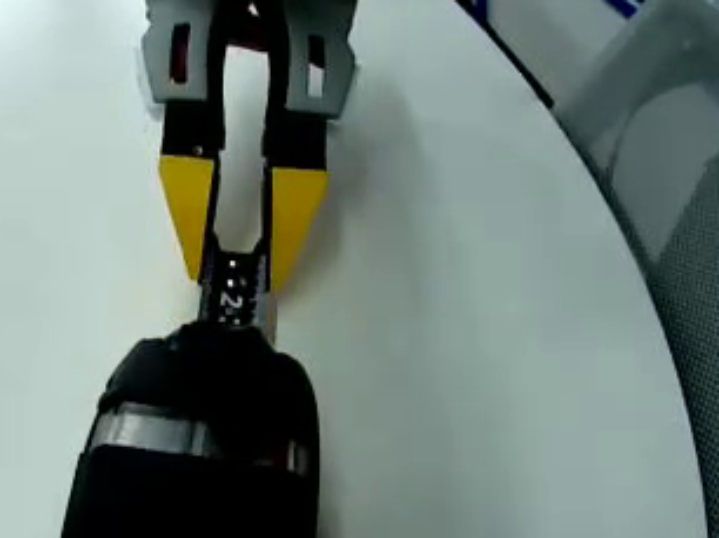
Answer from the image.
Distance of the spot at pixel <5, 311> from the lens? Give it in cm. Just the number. 16
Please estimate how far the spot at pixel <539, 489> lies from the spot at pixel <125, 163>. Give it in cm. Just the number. 24
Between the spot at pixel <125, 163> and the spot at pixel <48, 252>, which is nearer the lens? spot at pixel <48, 252>
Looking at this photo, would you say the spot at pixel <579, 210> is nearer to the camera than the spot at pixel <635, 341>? no
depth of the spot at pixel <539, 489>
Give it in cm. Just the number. 17
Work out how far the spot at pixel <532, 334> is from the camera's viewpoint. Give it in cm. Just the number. 22
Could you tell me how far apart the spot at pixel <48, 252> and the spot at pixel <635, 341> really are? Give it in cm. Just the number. 30
